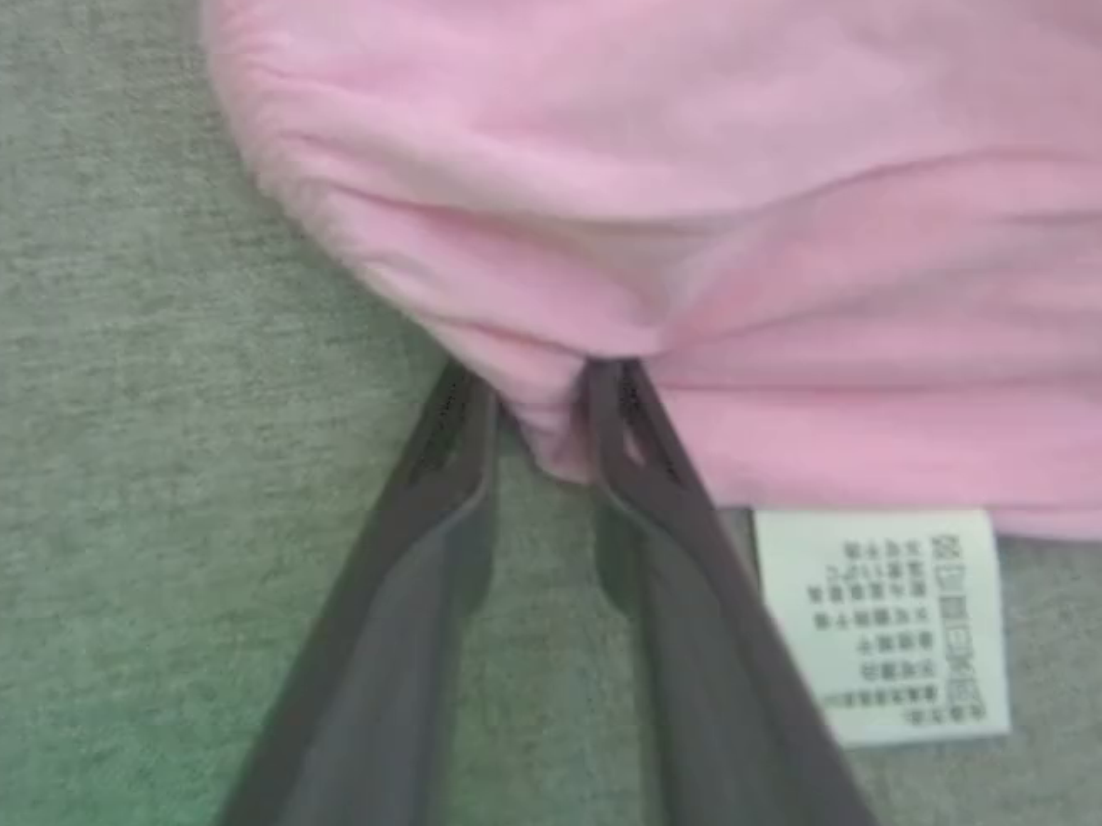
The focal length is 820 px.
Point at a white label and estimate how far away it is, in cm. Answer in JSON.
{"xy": [886, 622], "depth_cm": 9.4}
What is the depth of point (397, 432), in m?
0.095
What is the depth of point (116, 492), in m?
0.090
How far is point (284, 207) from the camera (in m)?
0.100
